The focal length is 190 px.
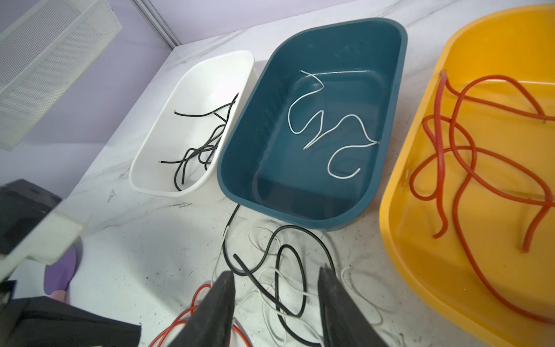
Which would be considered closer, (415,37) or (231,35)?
(415,37)

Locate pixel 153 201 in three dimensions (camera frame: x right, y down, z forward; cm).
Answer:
(-21.0, 5.5, 33.8)

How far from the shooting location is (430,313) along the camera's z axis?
15.0 cm

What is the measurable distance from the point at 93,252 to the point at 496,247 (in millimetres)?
524

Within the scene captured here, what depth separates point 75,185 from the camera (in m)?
0.511

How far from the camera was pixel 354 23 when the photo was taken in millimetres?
241

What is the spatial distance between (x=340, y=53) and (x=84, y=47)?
494 mm

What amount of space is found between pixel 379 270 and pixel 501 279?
7.8 centimetres

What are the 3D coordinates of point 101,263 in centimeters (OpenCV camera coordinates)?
(-28.1, 14.7, 31.7)

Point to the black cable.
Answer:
(289,227)

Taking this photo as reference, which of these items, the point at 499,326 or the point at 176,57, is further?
the point at 176,57

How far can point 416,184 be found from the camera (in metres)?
0.190

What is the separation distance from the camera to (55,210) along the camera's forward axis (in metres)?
0.121

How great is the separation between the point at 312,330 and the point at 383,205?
0.124m

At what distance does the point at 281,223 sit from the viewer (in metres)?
0.230

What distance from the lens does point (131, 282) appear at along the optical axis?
0.275 metres

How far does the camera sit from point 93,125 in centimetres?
52.8

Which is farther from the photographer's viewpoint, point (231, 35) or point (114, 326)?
point (231, 35)
